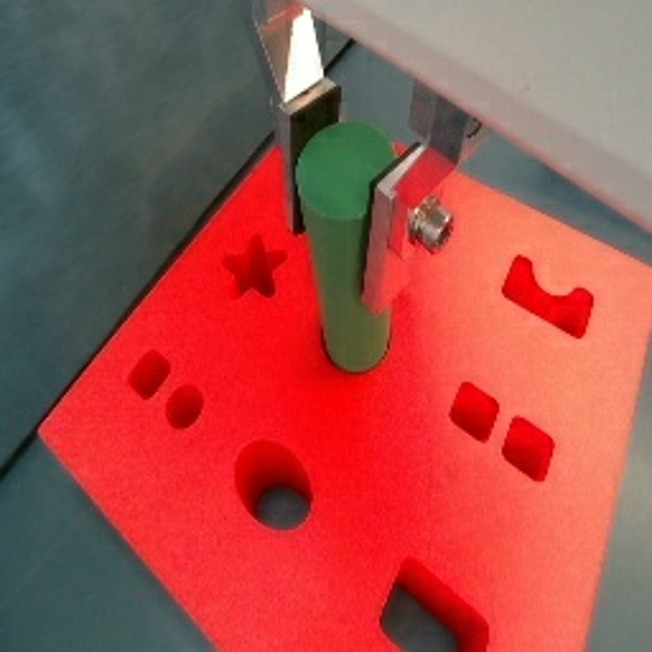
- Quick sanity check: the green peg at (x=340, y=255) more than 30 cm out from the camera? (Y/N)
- N
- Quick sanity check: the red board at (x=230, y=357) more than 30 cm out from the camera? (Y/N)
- N
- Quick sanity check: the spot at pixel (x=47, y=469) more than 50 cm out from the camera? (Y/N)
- N
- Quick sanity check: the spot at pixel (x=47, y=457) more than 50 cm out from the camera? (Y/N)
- N
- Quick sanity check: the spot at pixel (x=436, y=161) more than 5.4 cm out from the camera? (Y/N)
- Y
